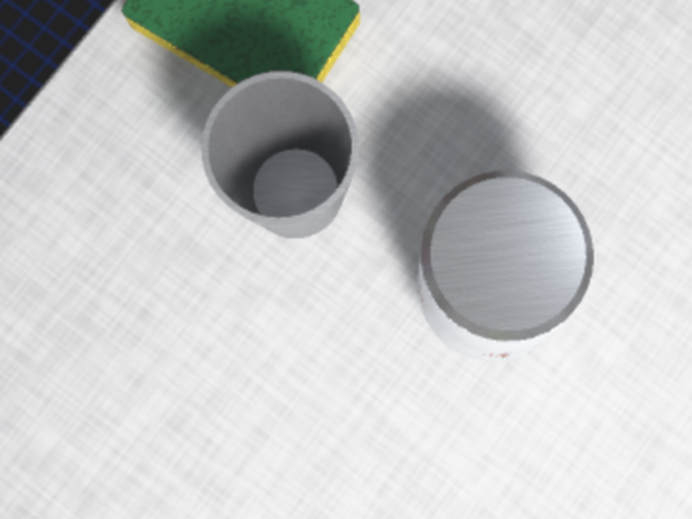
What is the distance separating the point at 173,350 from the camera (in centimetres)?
70.9

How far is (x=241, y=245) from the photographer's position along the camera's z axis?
2.348ft

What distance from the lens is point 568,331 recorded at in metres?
0.703

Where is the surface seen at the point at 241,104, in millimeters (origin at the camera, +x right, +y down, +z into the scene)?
(-47, -70, 641)

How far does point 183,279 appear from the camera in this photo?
2.343 ft

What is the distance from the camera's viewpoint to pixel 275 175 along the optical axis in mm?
716

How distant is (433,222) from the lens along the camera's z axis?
60.4 centimetres

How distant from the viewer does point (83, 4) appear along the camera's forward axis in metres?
1.466

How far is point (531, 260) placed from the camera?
59.8 centimetres

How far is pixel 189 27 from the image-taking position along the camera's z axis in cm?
70.8
